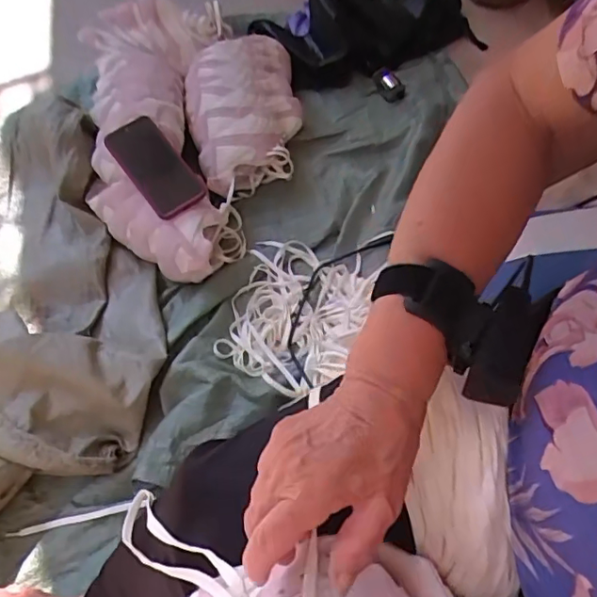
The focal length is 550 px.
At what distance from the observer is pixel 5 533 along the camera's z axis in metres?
0.734

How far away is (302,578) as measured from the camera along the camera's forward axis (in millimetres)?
328

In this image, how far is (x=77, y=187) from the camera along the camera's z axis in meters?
0.909

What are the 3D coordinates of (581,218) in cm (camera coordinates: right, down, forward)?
(29.9, -8.4, 57.8)

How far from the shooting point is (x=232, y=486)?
39.3 centimetres

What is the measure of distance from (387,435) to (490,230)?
0.132 metres

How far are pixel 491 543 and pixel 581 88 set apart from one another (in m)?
0.269

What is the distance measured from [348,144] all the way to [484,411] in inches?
30.64

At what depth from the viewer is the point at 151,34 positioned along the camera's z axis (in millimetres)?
1053

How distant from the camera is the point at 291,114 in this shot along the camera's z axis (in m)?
1.012

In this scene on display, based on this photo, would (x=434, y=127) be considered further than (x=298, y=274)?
Yes

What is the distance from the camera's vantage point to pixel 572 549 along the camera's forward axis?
0.954ft

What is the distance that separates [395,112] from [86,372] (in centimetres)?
71.9

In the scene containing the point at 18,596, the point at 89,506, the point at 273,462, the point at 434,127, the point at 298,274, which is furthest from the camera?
the point at 434,127

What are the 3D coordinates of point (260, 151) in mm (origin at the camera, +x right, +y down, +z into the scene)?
(-65, -253, 940)

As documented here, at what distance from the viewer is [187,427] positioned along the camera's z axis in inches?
29.03

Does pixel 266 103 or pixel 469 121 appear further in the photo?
pixel 266 103

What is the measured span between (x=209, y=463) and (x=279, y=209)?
624 millimetres

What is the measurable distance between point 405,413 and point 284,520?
0.280 feet

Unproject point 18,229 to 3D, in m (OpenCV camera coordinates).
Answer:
(-0.464, -0.115, 0.908)

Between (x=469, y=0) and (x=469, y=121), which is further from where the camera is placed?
(x=469, y=0)

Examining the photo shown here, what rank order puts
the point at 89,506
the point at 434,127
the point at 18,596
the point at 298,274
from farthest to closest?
1. the point at 434,127
2. the point at 298,274
3. the point at 89,506
4. the point at 18,596

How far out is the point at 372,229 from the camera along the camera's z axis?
90.8 centimetres
